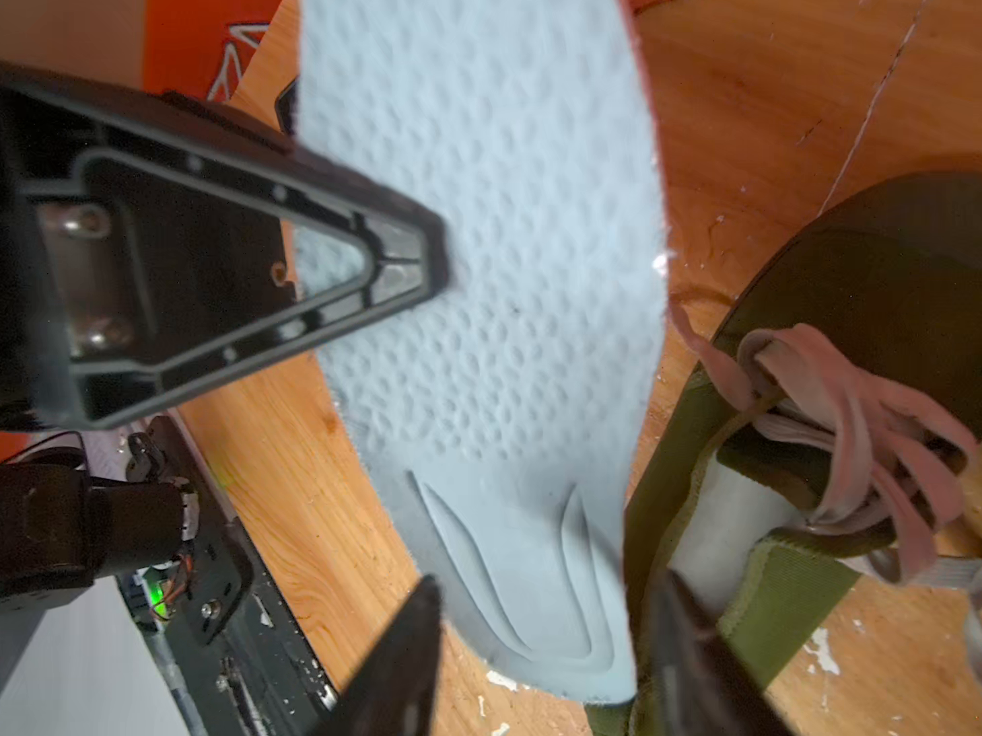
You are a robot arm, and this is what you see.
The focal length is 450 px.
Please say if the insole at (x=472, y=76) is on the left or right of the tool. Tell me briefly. Relative to the end effector, the insole at (x=472, y=76) falls on the left.
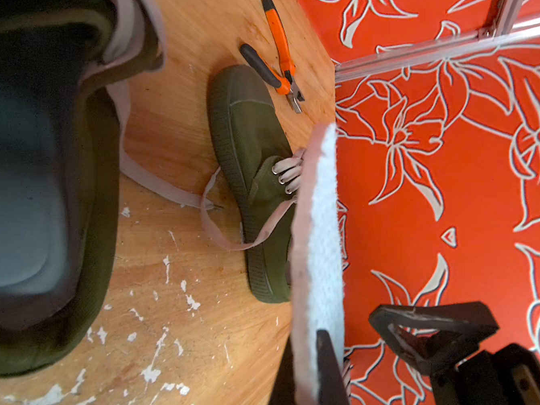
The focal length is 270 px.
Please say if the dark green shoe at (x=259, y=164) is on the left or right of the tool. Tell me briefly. Relative to the end effector, the dark green shoe at (x=259, y=164) falls on the left.
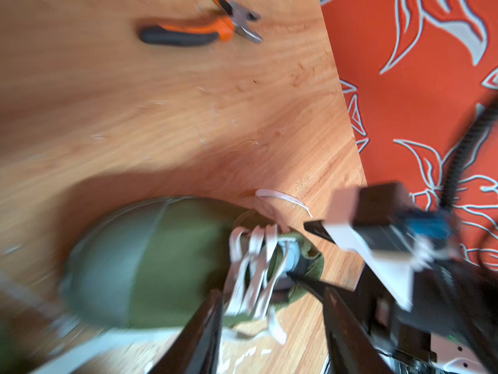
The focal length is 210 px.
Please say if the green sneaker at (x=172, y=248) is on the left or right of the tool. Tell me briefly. Relative to the end effector, the green sneaker at (x=172, y=248) falls on the left.
